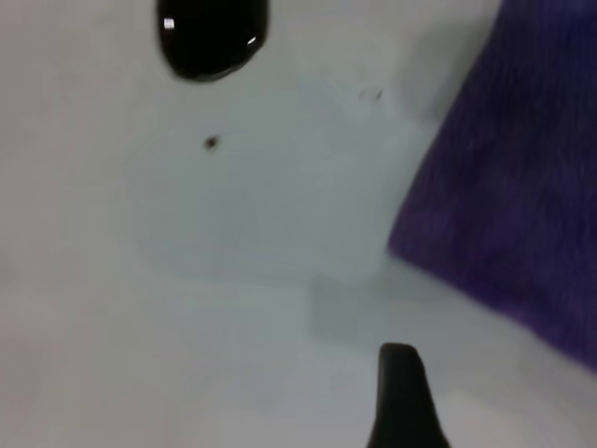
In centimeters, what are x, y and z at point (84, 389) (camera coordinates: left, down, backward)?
(8.2, 6.3, -22.3)

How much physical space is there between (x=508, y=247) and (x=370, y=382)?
0.067 meters

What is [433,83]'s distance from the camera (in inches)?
7.20

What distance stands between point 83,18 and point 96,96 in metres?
0.027

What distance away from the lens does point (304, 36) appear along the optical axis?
0.617 feet

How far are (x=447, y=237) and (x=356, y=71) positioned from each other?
61 millimetres

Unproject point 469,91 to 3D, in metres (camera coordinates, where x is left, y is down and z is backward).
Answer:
(-0.054, -0.042, -0.176)

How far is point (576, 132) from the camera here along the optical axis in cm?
16.9

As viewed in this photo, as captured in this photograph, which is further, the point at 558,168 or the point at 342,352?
the point at 342,352

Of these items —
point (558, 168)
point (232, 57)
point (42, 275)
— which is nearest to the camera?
point (558, 168)

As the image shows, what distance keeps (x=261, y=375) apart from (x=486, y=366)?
79mm

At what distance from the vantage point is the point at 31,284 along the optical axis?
22.1cm

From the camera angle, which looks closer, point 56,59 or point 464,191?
point 464,191

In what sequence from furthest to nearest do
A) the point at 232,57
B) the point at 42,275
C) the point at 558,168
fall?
1. the point at 42,275
2. the point at 232,57
3. the point at 558,168

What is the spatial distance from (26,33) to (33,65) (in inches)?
0.46

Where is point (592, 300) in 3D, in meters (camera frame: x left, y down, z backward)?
(-0.090, 0.022, -0.173)

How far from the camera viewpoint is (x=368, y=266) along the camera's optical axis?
0.640 ft

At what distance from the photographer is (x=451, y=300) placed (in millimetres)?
191

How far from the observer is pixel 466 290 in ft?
0.608

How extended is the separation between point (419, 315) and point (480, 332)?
2.1cm

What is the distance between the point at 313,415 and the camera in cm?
20.7

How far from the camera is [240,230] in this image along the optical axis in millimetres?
202

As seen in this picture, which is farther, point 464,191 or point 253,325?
point 253,325
